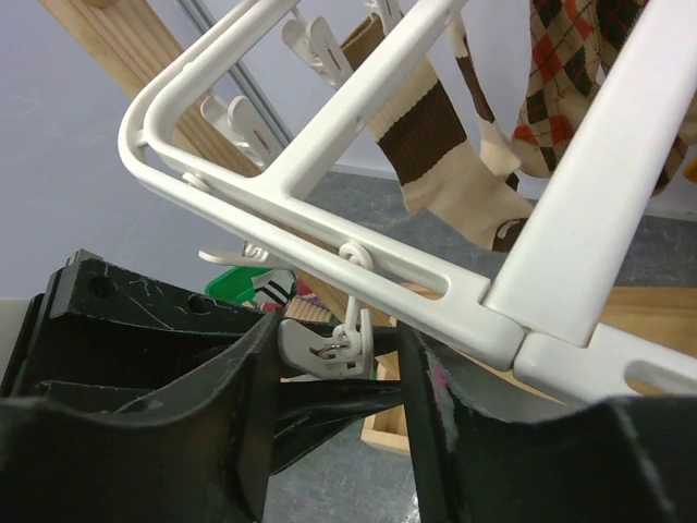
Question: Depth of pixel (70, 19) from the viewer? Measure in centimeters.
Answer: About 21.8 cm.

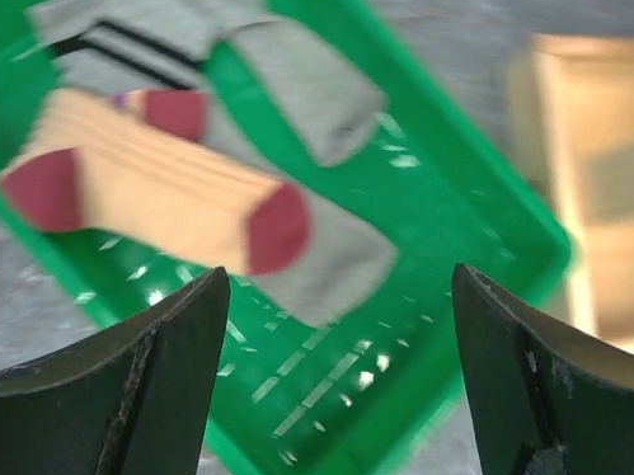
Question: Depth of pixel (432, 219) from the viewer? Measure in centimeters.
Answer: About 36.4 cm.

